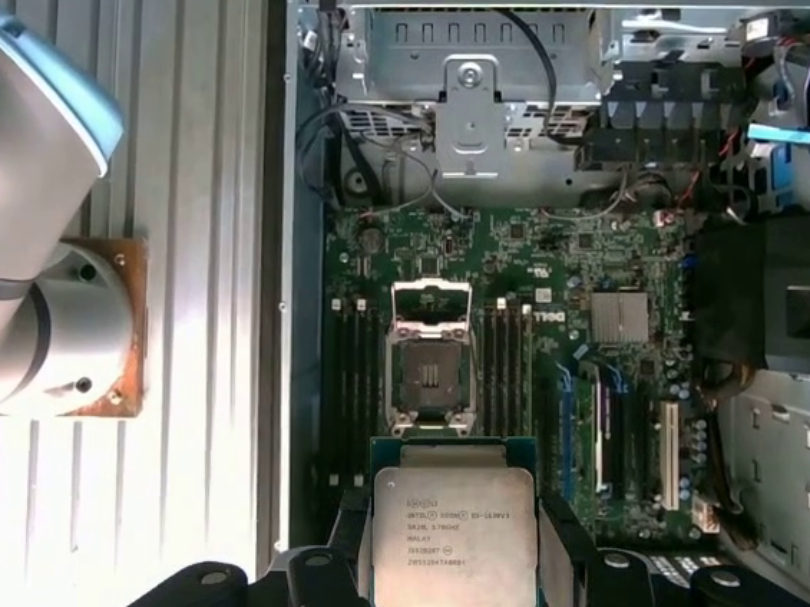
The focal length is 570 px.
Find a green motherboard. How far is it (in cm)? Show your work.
Pixel: (572, 360)
Opposite edges: (323, 372), (687, 379)
Apparent size = √((687 − 323)² + (379 − 372)²) = 364 px
Physical size ≈ 30.5 cm
Distance from the camera = focal length × physical size ÷ apparent size = 570 × 30.5 ÷ 364 = 47.8 cm
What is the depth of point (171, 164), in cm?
51.0
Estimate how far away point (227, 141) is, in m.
0.51
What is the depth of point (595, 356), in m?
0.48
